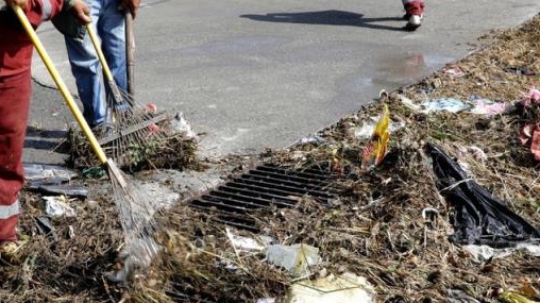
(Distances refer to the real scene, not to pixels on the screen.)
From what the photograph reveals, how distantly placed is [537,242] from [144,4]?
7.28m

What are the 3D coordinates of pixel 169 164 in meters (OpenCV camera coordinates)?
(-0.58, 0.07, 4.81)

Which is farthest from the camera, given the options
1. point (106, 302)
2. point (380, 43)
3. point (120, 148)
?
point (380, 43)

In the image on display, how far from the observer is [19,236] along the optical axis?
12.7 feet

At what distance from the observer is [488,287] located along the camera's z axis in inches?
136

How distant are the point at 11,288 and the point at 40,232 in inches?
19.2

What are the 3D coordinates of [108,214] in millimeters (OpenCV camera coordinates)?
(-783, 304, 4076)

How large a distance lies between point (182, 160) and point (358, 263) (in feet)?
5.09

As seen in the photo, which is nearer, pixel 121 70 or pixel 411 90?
pixel 121 70

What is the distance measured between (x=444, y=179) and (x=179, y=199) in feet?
4.50

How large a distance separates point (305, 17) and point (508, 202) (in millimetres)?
5369

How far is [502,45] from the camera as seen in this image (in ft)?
24.7

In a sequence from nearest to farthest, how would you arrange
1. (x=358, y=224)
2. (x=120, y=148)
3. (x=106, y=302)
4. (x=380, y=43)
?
(x=106, y=302)
(x=358, y=224)
(x=120, y=148)
(x=380, y=43)

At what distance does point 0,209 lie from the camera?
3.61 metres

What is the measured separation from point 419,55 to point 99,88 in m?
3.41

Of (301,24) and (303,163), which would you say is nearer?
(303,163)

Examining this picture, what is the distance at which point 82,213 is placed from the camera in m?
4.16

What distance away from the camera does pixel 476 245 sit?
12.5ft

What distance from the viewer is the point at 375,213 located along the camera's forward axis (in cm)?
404

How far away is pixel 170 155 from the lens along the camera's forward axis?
481 centimetres

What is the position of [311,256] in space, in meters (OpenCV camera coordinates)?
(0.18, 0.45, 3.60)

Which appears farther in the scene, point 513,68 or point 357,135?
point 513,68

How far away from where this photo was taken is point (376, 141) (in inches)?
176
